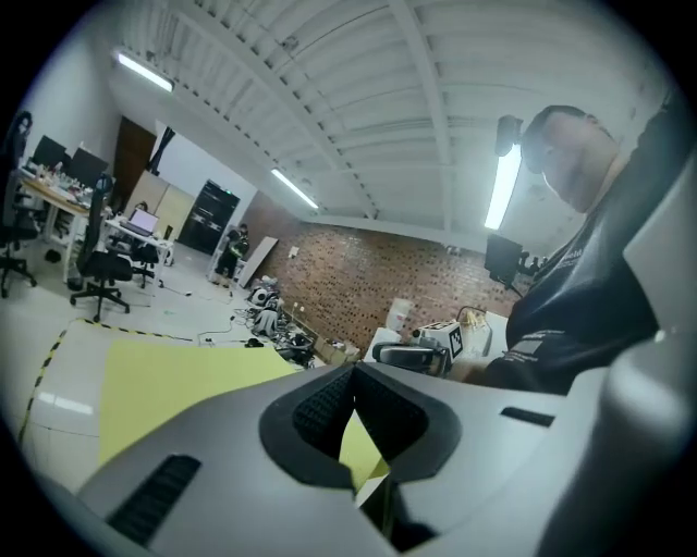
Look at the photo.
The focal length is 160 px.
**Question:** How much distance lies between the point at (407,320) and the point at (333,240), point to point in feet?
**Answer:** About 7.6 ft.

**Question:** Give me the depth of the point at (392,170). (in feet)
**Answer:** About 6.7 ft.

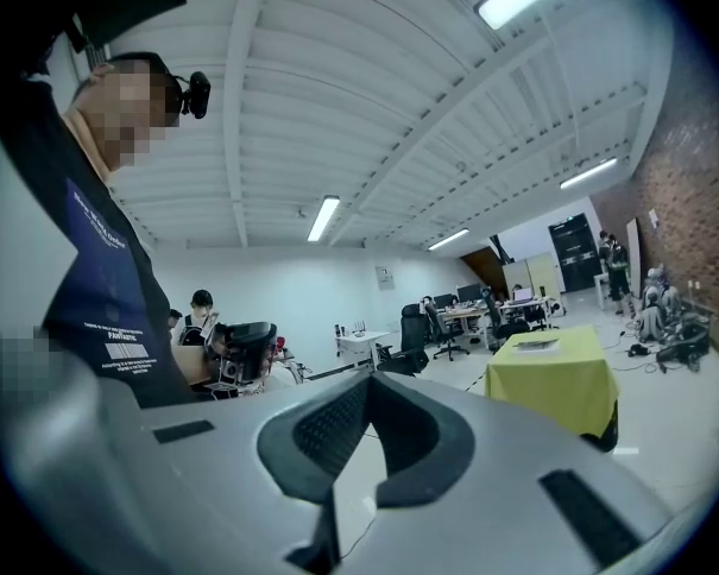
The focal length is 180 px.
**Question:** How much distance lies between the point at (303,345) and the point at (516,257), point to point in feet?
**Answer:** About 28.4 ft.

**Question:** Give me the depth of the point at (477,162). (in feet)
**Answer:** About 6.5 ft.

